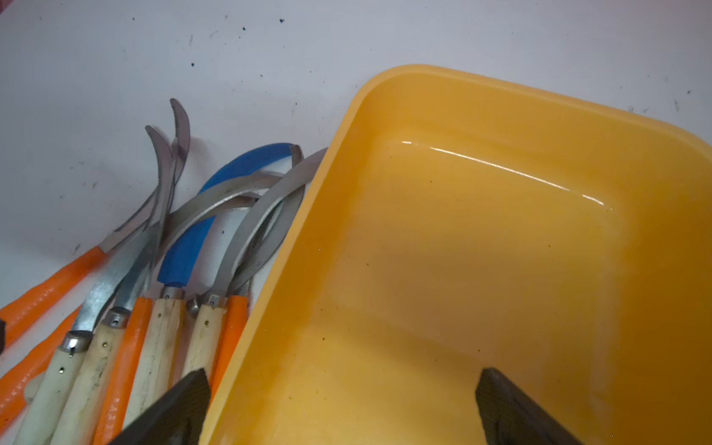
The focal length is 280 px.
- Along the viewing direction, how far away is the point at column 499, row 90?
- 208 millimeters or so.
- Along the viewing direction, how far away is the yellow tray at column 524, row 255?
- 236 millimeters or so.
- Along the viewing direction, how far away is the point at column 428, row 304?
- 226 millimeters or so.
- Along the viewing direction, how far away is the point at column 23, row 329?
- 235 millimeters or so.
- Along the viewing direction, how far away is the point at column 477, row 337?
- 216 millimeters or so.
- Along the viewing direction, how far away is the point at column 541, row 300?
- 225 millimeters or so.
